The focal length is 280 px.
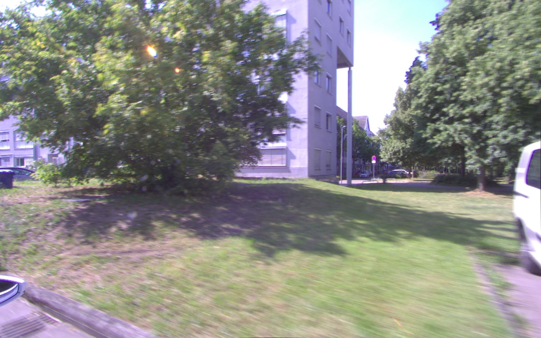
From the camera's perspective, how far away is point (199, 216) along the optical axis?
594 centimetres

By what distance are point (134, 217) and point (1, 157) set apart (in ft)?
145

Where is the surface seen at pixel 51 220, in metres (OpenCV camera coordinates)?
(-4.12, 0.84, 5.19)

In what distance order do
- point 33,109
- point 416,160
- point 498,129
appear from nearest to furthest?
point 33,109, point 498,129, point 416,160

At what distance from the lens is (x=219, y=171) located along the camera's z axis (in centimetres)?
697

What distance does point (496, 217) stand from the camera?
8284 millimetres

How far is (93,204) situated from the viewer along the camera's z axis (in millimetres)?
6068

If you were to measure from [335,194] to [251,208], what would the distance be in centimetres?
432

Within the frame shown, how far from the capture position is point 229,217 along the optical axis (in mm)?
5927

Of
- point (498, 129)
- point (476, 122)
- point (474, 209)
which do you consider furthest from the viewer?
point (476, 122)

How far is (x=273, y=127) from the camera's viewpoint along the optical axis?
7713 millimetres

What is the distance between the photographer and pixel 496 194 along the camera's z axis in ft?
54.7

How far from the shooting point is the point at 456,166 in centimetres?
1678

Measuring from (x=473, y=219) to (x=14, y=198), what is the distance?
462 inches

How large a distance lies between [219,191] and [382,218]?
475 centimetres

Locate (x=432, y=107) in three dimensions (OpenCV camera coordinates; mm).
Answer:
(9737, -3852, 16652)

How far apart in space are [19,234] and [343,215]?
6389 mm

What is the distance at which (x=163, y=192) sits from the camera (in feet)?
25.9

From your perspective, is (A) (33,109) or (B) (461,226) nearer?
(B) (461,226)

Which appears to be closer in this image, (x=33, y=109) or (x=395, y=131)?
(x=33, y=109)

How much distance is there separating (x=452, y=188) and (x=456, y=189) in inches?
58.2

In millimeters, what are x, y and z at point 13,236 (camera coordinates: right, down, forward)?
(-4413, 1034, 4745)

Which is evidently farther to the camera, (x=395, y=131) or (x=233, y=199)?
(x=395, y=131)
